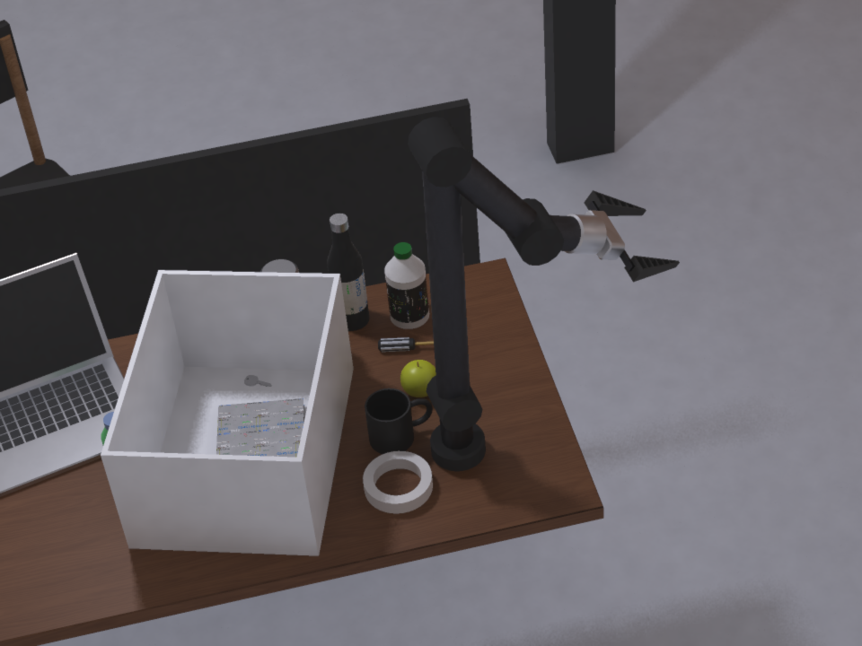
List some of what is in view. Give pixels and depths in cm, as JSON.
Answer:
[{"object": "bottle", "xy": [348, 273], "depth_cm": 293.5}, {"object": "screwdriver", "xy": [400, 344], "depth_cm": 297.1}]

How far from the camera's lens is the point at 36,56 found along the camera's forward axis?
5280 mm

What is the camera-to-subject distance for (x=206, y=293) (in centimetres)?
286.0

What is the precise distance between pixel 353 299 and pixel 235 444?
1.097 feet

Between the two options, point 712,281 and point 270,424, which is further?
point 712,281

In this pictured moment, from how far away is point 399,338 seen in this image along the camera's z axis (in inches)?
117.23

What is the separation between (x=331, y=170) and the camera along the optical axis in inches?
128.74

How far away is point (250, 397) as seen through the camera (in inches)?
115.27

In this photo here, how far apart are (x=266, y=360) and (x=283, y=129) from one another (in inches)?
81.77

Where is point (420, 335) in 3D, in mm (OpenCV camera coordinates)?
(-18, 21, 3010)

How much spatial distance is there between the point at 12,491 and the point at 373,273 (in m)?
0.94

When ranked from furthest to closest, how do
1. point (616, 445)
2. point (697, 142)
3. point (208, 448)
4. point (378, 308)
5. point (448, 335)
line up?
1. point (697, 142)
2. point (616, 445)
3. point (378, 308)
4. point (208, 448)
5. point (448, 335)

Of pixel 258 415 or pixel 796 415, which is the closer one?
pixel 258 415

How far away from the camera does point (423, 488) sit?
2731mm

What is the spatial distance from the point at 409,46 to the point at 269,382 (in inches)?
95.62

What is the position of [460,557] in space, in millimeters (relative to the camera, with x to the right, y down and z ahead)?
(64, 512, 3809)

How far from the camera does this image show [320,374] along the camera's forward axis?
2.66 metres

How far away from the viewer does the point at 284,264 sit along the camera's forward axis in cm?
298.2
